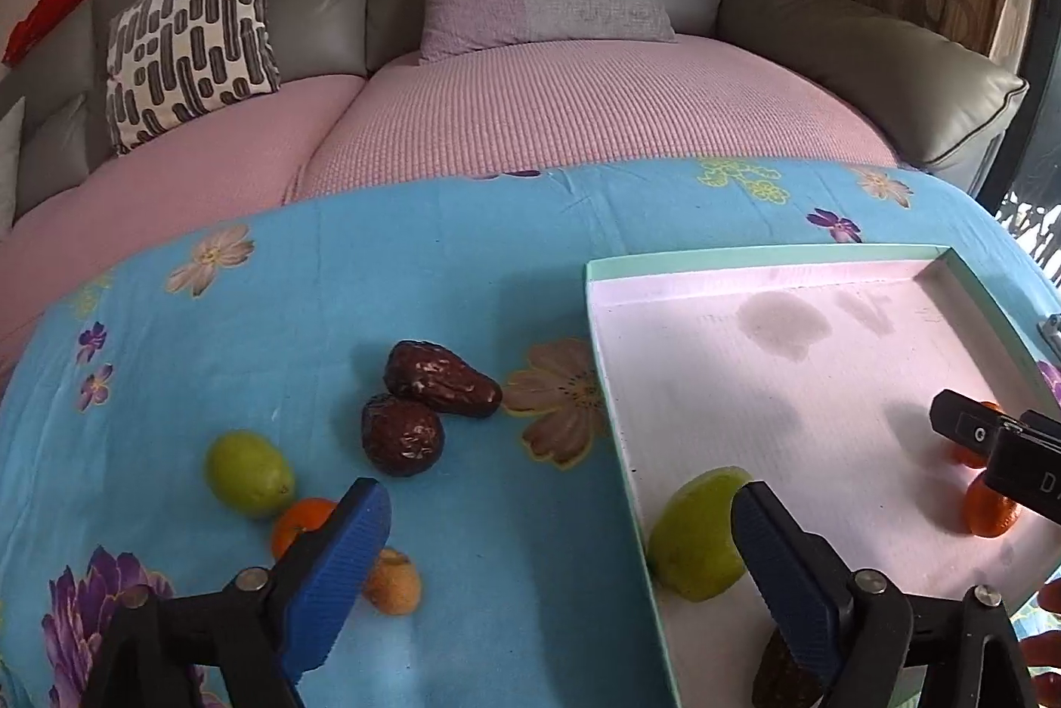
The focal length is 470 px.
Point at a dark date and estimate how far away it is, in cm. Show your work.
Location: (428, 374)
Edges: (388, 360), (500, 400)
Span in pixels = √((500 - 388)² + (400 - 360)²) = 119 px
Actual span ≈ 5.4 cm
Distance = focal length · actual span / span in pixels = 470 · 5.4 / 119 = 21.3 cm
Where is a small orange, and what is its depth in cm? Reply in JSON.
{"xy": [307, 513], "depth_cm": 15.2}
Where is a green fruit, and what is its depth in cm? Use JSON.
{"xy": [693, 554], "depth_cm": 13.6}
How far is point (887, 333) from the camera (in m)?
0.236
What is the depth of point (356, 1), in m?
0.649
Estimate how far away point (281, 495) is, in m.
0.168
